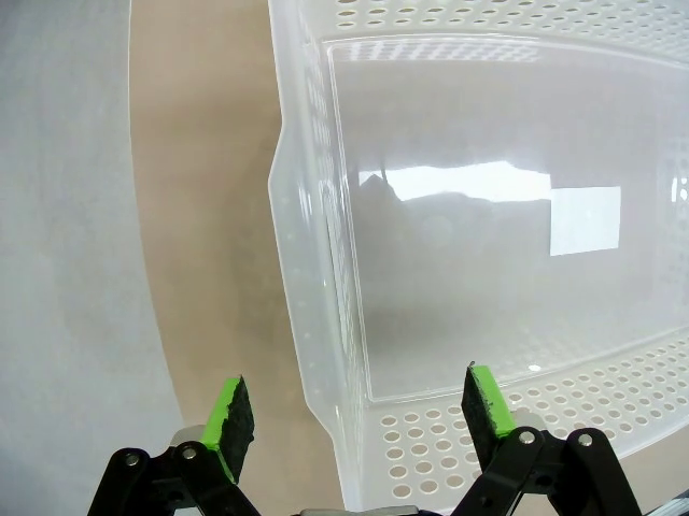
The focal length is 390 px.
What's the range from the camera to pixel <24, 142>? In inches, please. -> 6.5 inches
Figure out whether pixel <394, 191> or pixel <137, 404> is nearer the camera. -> pixel <394, 191>
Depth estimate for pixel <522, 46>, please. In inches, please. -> 6.5 inches
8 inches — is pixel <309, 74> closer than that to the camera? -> yes
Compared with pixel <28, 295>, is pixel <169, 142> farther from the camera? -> no
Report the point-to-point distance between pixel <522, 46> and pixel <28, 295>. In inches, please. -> 12.7 inches
